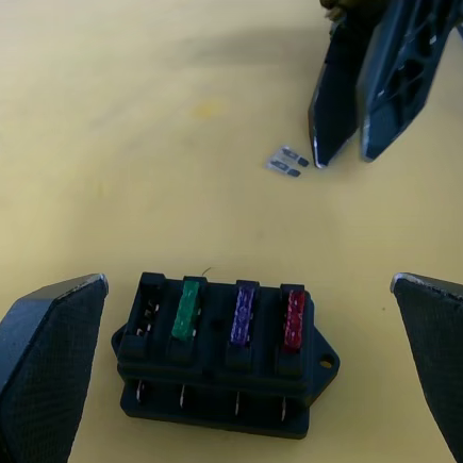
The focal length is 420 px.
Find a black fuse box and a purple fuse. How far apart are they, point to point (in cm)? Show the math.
Black fuse box: at (233, 357), depth ≈ 12.3 cm
Purple fuse: at (245, 298), depth ≈ 13.3 cm
Offset in the image plane ≈ 1.7 cm
Depth offset = 13.3 - 12.3 = 1.0 cm
Straight-line distance = √(offset in the image plane² + depth offset²) = √(1.7² + 1.0²) = 2.0 cm
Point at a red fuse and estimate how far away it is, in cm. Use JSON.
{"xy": [297, 297], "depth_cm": 13.3}
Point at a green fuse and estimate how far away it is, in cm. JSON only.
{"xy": [185, 318], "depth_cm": 13.1}
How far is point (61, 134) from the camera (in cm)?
24.1
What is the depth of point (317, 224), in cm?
19.2
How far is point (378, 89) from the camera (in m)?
0.157
